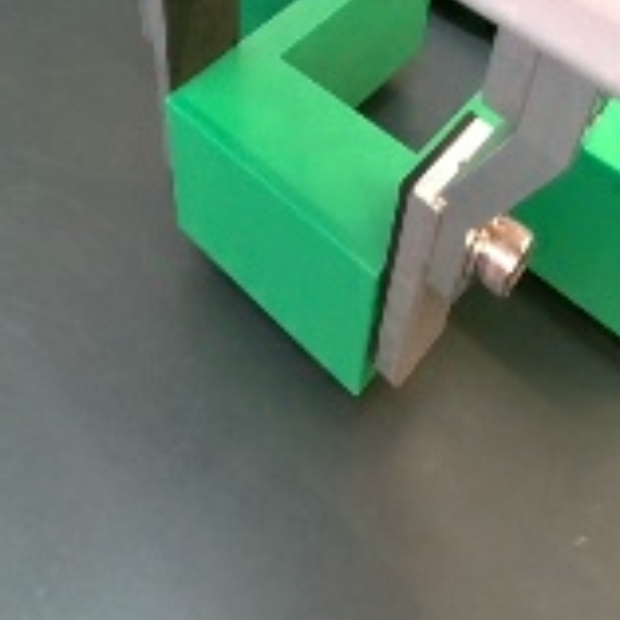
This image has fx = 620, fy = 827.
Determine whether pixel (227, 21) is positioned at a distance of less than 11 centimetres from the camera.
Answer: No.
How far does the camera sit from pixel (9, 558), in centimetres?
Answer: 12.2 centimetres.
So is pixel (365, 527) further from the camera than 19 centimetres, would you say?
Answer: No.
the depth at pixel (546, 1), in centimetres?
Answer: 7.0 centimetres.
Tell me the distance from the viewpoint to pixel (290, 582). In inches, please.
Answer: 4.9 inches.
